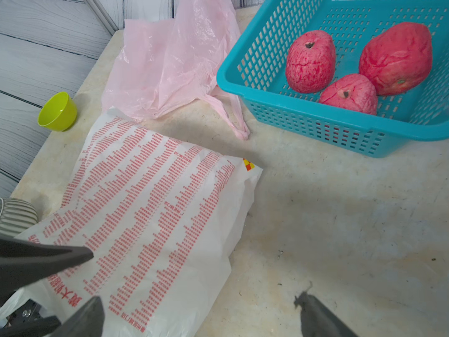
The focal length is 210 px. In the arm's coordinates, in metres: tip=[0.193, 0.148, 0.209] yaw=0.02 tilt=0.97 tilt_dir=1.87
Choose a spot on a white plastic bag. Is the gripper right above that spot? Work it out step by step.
White plastic bag: at (154, 208)
Going straight down, the gripper lands at: (265, 293)
Error right in the picture ≈ -0.090 m
Error up in the picture ≈ 0.075 m
Picture right, in the arm's axes = (cos(yaw), sin(yaw)) = (cos(0.02), sin(0.02)) = (1.000, 0.020)
Picture up, in the arm's axes = (-sin(yaw), cos(yaw)) = (-0.020, 1.000)
Move = error right * picture right + error up * picture up = -0.090 * (1.000, 0.020) + 0.075 * (-0.020, 1.000) = (-0.091, 0.073) m
New position = tip + move = (0.193, 0.148) + (-0.091, 0.073) = (0.102, 0.221) m
Distance to move = sqrt((-0.091)^2 + 0.073^2) = 0.117 m
Lined up (within 0.02 m)? 0.117 >= 0.02, so no
